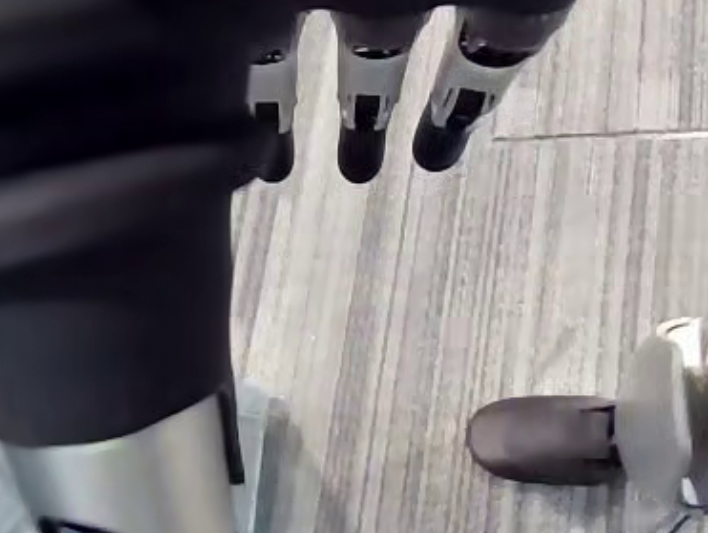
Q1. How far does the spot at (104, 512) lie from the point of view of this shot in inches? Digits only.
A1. 2.3

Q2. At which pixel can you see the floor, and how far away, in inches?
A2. (539, 266), 21.8 inches

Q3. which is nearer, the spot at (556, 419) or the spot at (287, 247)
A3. spot at (556, 419)

